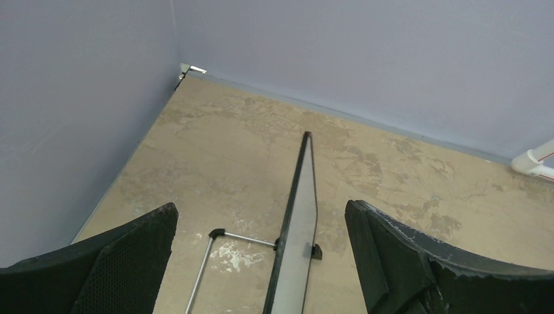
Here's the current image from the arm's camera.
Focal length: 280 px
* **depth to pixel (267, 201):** 48cm
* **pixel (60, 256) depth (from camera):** 7cm
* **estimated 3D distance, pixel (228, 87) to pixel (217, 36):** 11cm
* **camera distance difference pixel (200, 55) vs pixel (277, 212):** 16cm
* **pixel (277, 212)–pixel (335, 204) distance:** 11cm
